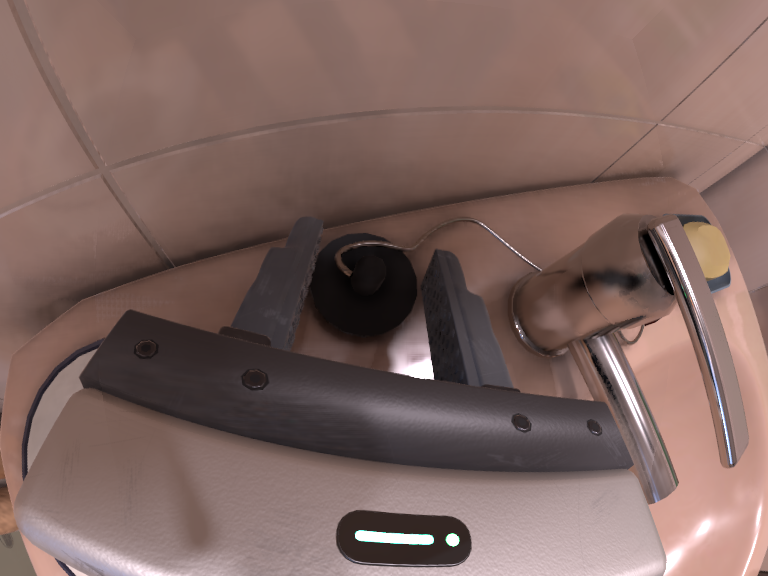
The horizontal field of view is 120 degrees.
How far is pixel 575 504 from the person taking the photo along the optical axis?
0.051 meters

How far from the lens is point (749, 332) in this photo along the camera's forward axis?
268 mm

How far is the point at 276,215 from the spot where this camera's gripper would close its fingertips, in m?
0.053

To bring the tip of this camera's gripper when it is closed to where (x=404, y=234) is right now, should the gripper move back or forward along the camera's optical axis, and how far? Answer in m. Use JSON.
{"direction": "forward", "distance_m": 0.046}

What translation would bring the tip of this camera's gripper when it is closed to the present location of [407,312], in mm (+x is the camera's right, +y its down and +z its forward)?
(15, 26, 20)

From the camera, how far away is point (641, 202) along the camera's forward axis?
0.269 metres

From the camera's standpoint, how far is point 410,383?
6.7cm

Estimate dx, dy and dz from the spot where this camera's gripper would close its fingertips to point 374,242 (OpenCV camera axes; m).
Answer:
(-0.001, -0.008, 0.025)

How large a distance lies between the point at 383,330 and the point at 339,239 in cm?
4.9

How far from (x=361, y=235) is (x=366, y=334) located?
50mm

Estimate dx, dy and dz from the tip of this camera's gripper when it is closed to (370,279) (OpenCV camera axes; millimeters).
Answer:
(-2, 10, 2)

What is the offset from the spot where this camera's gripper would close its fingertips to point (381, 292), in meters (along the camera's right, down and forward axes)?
(0.003, 0.016, 0.021)

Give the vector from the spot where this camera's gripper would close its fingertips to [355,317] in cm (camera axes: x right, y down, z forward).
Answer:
(-0.9, 2.7, 1.4)

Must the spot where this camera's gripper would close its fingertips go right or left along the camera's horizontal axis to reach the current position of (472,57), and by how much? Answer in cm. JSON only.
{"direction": "right", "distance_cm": 3.4}

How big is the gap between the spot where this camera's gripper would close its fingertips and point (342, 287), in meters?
0.027

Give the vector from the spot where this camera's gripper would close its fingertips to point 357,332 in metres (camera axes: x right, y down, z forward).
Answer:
(-0.008, 0.034, 0.012)

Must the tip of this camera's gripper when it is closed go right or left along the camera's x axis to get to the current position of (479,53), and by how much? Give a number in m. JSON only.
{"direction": "right", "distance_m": 0.037}

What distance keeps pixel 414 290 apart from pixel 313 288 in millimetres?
48

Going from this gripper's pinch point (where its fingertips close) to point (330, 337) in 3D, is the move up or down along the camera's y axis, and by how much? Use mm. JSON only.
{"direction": "down", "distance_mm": 37}

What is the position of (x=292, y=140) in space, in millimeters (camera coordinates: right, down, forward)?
(-33, -53, 122)
